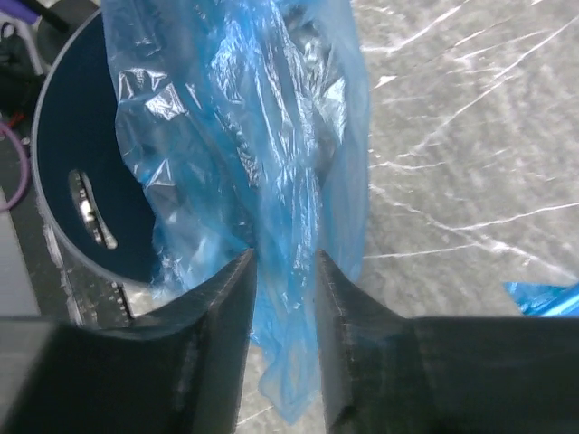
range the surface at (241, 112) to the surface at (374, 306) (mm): 111
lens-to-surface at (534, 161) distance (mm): 389
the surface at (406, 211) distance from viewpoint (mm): 408
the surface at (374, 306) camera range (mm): 89
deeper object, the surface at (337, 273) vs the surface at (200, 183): surface at (200, 183)
